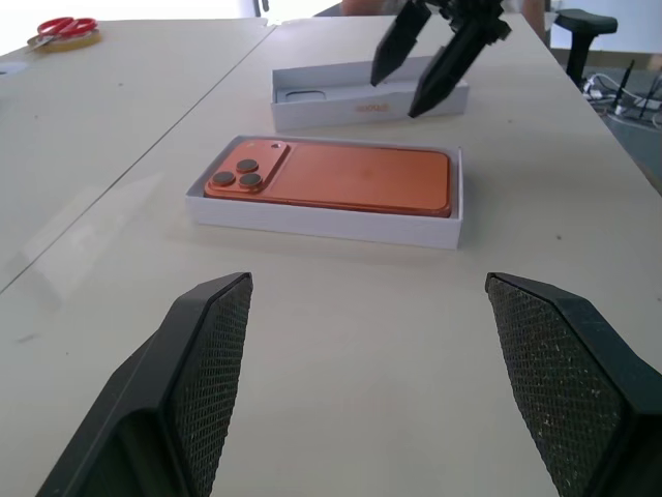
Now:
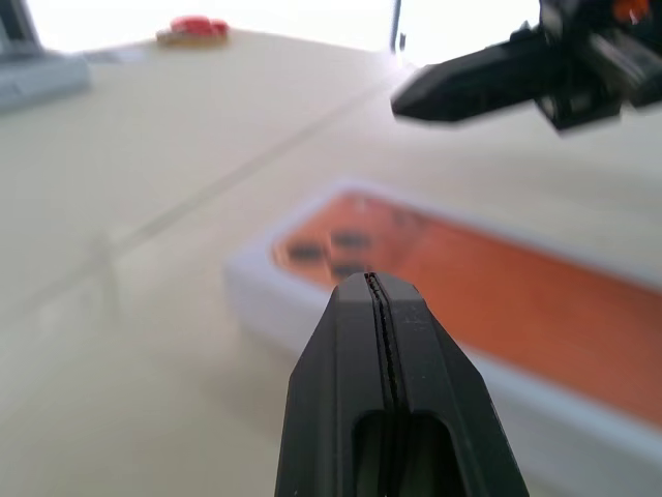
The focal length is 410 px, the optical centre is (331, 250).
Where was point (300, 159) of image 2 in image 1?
[203, 116]
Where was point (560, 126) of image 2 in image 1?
moved
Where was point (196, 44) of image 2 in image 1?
[71, 43]
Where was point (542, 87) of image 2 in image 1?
moved
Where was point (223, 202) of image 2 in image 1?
[157, 156]
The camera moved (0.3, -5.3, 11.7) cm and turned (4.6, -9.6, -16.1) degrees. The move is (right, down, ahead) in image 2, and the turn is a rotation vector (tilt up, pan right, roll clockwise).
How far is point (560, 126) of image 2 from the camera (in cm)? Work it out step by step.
Same point in image 1: it moved, so can't triangulate
Estimated depth ≈ 17.9 cm
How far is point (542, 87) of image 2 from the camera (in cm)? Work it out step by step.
Same point in image 1: it moved, so can't triangulate
Estimated depth ≈ 17.1 cm
